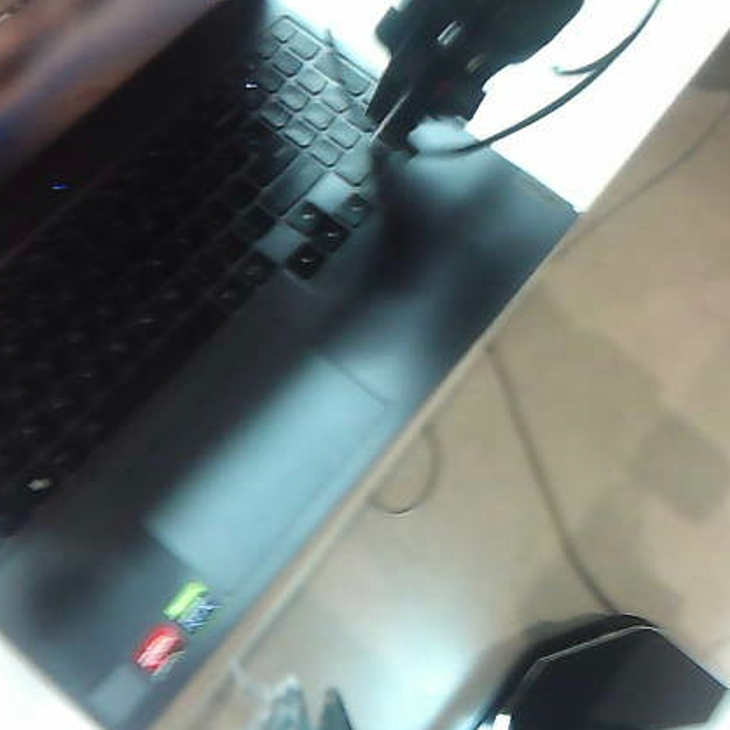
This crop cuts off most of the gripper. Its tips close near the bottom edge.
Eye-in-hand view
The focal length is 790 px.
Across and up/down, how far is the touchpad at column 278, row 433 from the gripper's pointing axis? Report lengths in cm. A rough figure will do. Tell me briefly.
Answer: Move the gripper 5 centimetres left and 12 centimetres down.
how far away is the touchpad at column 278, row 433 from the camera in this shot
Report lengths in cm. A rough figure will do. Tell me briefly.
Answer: That's 39 centimetres.
